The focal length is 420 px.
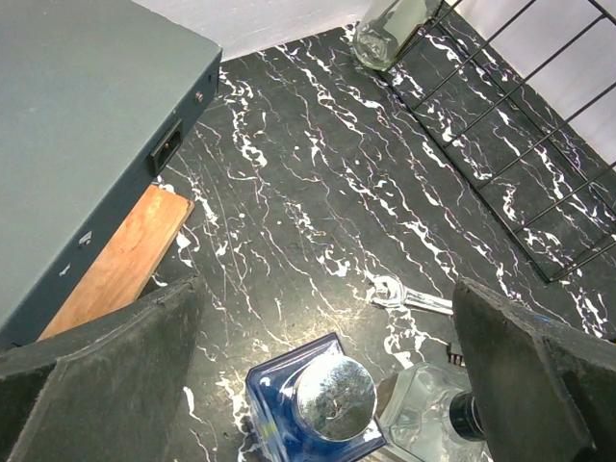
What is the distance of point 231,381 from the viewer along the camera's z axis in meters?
0.456

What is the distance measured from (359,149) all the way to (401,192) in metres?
0.093

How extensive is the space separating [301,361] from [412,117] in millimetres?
559

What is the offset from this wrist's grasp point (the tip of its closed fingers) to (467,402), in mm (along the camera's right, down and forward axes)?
(83, 78, 79)

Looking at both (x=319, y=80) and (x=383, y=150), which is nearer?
(x=383, y=150)

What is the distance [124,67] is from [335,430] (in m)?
0.220

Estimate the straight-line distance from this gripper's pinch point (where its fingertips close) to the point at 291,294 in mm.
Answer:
365

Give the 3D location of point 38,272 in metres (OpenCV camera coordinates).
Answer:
(-0.117, 0.018, 0.187)

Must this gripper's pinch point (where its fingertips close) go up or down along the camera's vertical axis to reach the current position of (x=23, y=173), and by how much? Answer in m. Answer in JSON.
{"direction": "up", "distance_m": 0.046}

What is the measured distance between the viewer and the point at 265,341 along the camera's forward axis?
1.574 ft

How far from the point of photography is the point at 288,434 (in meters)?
0.195

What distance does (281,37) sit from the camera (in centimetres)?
70.0

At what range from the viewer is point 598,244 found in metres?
0.608

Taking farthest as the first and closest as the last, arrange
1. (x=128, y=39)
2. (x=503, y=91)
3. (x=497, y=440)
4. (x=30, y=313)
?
(x=503, y=91)
(x=128, y=39)
(x=30, y=313)
(x=497, y=440)

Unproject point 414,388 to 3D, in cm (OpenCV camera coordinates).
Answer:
(7.5, 11.1, 28.7)

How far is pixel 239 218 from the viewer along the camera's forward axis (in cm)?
54.5

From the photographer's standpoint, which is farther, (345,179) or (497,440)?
(345,179)

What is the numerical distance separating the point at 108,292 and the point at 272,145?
28.9 cm

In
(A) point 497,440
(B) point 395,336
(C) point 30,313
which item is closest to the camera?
(A) point 497,440

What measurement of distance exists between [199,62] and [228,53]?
450 millimetres

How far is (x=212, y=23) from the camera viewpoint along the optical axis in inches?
23.97

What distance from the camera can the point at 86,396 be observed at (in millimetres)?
80

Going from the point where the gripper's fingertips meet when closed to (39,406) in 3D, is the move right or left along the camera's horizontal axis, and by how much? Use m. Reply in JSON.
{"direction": "left", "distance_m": 0.049}

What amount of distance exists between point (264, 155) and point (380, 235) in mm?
199

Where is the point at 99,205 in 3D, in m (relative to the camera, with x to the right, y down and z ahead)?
(-0.100, -0.012, 0.206)

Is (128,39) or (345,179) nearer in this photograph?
(128,39)

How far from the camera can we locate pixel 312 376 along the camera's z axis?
6.75 inches
